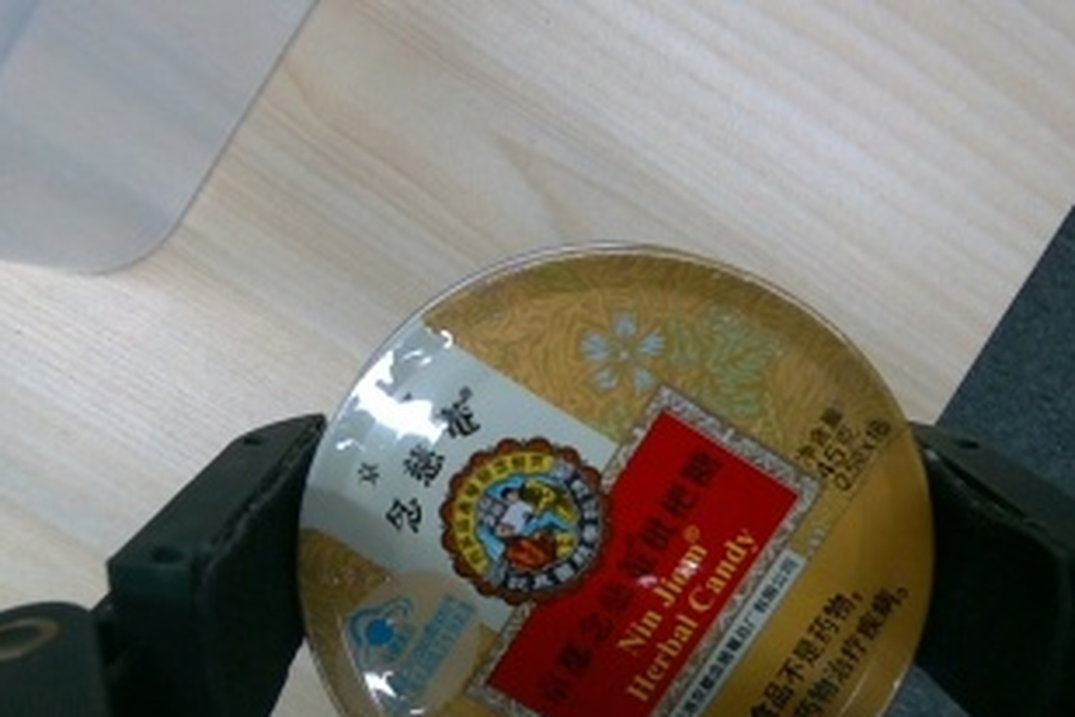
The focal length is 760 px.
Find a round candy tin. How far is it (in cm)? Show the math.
Location: (614, 520)
Edges: (304, 539), (930, 539)
Apparent size = 930 - 304 = 626 px
Actual size ≈ 5.9 cm
Distance = focal length × actual size / apparent size = 760 × 5.9 / 626 = 7.2 cm
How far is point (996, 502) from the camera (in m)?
0.07
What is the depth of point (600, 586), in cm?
7.1
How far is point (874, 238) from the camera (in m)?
0.21
